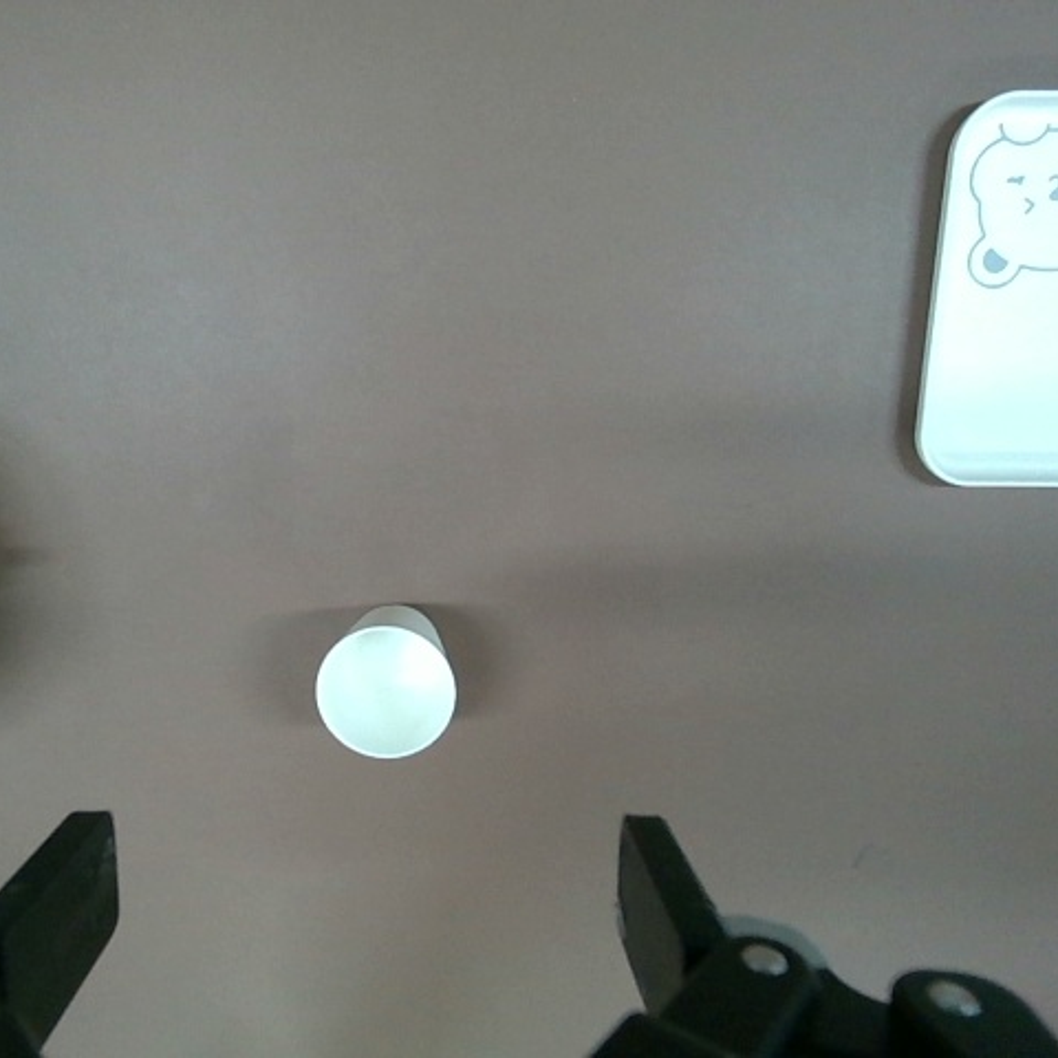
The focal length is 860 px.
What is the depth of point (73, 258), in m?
0.509
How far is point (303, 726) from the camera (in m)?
0.566
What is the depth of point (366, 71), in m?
0.485
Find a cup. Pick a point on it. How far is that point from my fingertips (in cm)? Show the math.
Where the fingertips would meet: pixel (367, 861), depth ≈ 16.4 cm
Cup: pixel (386, 688), depth ≈ 46.8 cm
Ahead = object depth − fingertip depth = 46.8 − 16.4 = 30.4 cm
Right of the fingertips ≈ -0.9 cm
Down from the fingertips ≈ 2.0 cm
Total distance = √(ahead² + right² + down²) = √(30.4² + (-0.9)² + 2.0²) = 30.5 cm
